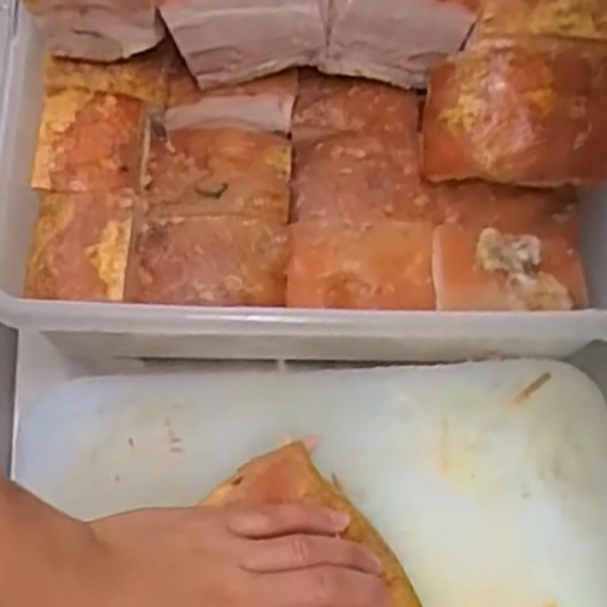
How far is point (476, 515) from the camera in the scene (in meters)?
0.457

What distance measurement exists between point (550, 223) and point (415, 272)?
89mm

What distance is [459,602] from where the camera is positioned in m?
0.439

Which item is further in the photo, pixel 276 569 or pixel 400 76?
pixel 400 76

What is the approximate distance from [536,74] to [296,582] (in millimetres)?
302

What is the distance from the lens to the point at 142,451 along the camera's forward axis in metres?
0.462

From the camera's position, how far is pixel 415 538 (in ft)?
1.481

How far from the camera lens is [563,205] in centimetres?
51.4

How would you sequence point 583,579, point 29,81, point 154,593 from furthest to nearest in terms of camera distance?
point 29,81, point 583,579, point 154,593

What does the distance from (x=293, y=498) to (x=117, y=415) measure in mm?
128

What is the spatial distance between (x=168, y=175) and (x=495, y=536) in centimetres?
28.6

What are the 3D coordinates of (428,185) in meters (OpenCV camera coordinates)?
(0.074, -0.070, 0.506)

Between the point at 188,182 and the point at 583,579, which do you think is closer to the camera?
the point at 583,579

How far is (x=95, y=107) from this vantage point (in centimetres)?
50.5

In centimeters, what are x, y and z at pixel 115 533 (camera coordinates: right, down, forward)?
(-8.6, 10.6, 36.5)

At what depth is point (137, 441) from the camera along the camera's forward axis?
0.464 m

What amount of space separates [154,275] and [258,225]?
68 millimetres

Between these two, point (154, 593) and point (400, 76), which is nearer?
point (154, 593)

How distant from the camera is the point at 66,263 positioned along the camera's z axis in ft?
1.490

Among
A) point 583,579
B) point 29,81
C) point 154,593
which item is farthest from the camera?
point 29,81

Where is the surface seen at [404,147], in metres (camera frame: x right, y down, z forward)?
(0.062, -0.096, 0.524)

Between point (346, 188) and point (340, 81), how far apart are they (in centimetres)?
7.1

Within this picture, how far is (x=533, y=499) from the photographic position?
459mm
